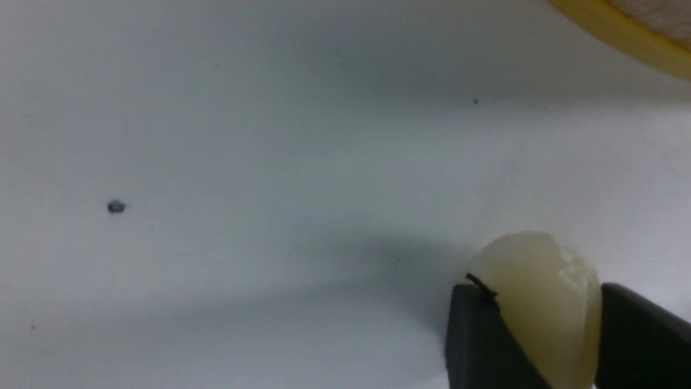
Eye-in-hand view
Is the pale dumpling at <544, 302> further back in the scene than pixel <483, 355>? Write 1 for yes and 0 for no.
1

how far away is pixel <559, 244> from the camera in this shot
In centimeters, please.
12.1 centimeters

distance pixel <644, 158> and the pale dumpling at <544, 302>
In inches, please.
1.8 inches

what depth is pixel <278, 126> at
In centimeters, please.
11.8 centimeters

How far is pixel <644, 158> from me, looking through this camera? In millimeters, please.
120 millimeters

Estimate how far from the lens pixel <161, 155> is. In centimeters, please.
11.9 centimeters

